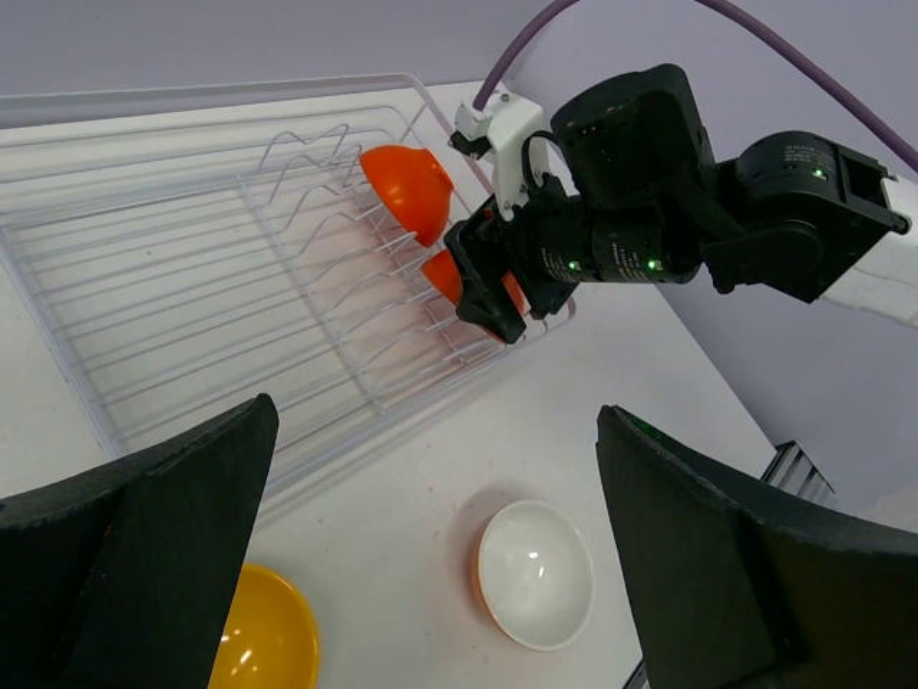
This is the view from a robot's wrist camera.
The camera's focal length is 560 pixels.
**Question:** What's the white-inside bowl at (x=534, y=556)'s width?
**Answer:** The width of the white-inside bowl at (x=534, y=556) is 4.0 inches.

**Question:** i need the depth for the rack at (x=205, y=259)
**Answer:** The rack at (x=205, y=259) appears at a camera distance of 19.7 inches.

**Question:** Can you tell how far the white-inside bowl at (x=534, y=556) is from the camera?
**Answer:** The range from the camera to the white-inside bowl at (x=534, y=556) is 20.4 inches.

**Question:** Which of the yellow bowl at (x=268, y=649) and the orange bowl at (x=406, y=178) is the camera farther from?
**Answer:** In this photo, of the yellow bowl at (x=268, y=649) and the orange bowl at (x=406, y=178), the more distant one is the orange bowl.

